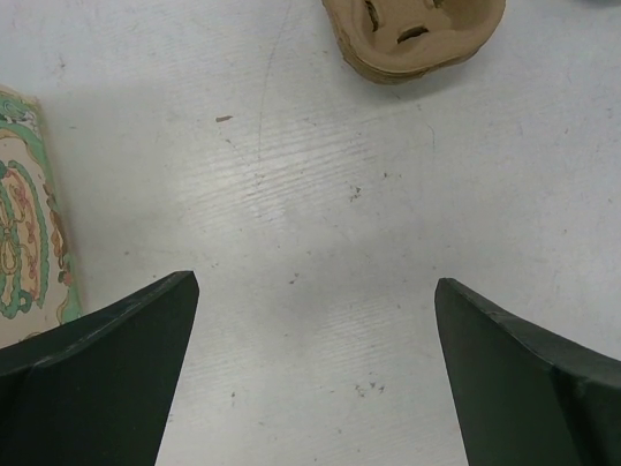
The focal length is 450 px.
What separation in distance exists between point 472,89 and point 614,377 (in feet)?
1.012

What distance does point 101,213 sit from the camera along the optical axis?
0.344 meters

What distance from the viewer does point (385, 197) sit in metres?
0.342

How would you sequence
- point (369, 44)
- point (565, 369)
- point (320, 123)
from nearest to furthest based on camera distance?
point (565, 369) → point (369, 44) → point (320, 123)

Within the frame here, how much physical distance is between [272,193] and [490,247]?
17.2cm

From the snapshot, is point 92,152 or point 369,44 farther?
point 92,152

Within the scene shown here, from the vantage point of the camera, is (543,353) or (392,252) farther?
(392,252)

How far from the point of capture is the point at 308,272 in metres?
0.345

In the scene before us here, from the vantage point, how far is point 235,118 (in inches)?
13.38

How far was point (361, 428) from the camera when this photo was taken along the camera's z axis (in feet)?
1.151

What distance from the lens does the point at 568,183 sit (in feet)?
1.116

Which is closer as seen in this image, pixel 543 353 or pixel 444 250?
pixel 543 353

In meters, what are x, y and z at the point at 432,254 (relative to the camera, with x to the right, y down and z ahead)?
(0.094, 0.016, 0.344)

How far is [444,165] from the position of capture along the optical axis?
1.117ft

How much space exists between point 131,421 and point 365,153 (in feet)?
0.883

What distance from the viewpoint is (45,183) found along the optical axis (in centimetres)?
31.1

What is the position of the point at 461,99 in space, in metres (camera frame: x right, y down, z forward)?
(0.114, -0.101, 0.338)

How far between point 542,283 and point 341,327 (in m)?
0.160

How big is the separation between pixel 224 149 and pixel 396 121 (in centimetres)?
13.1

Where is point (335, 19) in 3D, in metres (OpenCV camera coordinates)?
(0.015, -0.128, 0.269)

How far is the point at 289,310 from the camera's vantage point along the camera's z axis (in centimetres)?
34.7

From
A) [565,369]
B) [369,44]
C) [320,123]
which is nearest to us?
[565,369]
